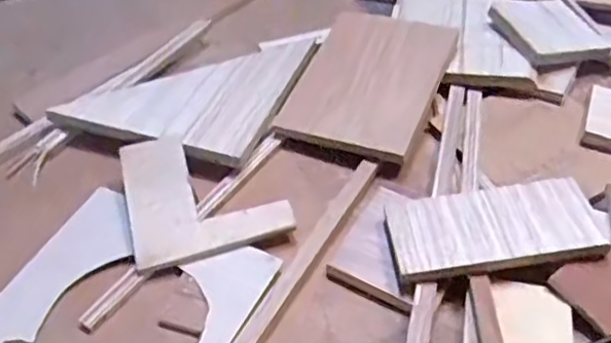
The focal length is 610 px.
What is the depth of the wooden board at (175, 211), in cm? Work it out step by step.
Endpoints: (132, 242), (290, 203)
Physical size ~ 17.2 cm
Size in pixels = sqrt((290 - 132)**2 + (242 - 203)**2) = 163 px
Depth = focal length * physical size / size in pixels = 610 * 17.2 / 163 = 64.4 cm
